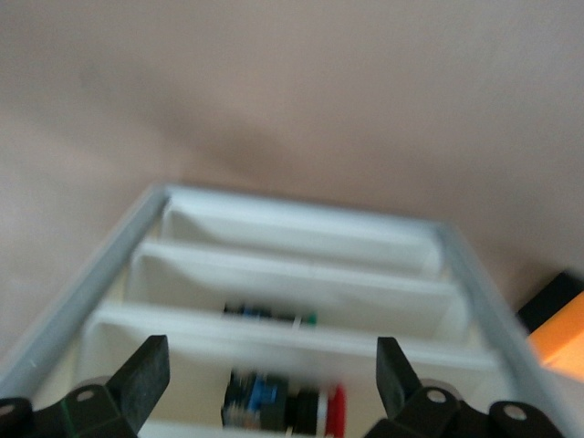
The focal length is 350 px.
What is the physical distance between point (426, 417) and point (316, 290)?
183 millimetres

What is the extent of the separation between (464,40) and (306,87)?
0.398 feet

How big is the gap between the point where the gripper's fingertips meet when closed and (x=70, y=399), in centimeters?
8.3

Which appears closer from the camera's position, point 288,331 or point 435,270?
point 288,331

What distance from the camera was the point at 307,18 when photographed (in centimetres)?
25.9

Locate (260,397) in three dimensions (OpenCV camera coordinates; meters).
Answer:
(-0.022, 0.111, 0.223)

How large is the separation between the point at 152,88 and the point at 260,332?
0.219m

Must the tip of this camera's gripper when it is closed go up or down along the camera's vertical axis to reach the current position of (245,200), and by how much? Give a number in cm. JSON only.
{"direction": "up", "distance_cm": 8.3}

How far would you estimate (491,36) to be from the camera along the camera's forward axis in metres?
0.256

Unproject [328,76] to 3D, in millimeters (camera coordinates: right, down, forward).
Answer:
(26, -116, 279)

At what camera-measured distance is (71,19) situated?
27.1cm

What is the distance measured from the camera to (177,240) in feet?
1.085

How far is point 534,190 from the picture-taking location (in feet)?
1.037

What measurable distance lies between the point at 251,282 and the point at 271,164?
0.360 ft

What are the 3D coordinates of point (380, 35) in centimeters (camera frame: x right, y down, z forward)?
(6.3, -14.0, 26.1)

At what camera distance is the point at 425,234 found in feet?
1.074

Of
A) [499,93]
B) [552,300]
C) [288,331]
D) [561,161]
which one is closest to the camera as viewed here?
[288,331]

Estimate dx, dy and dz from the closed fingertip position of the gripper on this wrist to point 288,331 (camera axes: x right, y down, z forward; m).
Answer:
(0.007, 0.005, 0.053)

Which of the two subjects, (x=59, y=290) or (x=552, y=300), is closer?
(x=552, y=300)

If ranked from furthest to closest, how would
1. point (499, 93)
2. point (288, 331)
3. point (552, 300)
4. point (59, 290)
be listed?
point (59, 290)
point (552, 300)
point (499, 93)
point (288, 331)

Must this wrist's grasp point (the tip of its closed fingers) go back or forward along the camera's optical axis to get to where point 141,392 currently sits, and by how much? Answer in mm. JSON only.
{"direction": "back", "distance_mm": 39}

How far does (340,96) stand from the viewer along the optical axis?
287 mm

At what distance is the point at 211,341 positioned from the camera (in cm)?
21.5

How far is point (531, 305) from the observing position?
14.97 inches

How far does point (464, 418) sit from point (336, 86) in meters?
0.247

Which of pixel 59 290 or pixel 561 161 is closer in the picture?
pixel 561 161

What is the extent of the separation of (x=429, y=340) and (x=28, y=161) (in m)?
0.406
